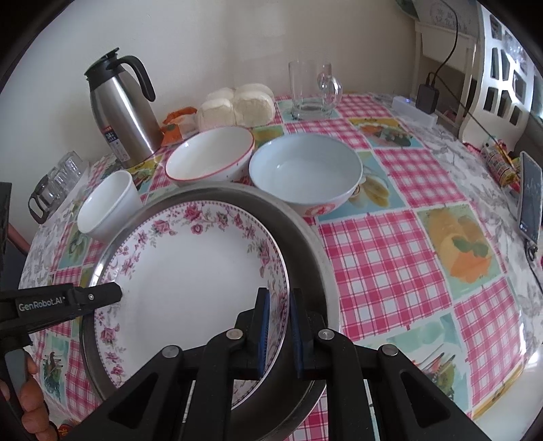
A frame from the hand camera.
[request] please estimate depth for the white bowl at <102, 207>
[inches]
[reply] 9.9 in.
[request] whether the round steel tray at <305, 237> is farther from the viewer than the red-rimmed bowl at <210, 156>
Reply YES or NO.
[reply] NO.
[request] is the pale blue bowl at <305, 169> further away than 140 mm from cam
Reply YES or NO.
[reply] YES.
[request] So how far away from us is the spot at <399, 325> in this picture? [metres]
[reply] 0.151 m.
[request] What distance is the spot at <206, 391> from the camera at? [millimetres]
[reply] 45 mm.
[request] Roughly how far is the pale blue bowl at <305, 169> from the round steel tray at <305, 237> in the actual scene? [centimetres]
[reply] 11.9 cm.
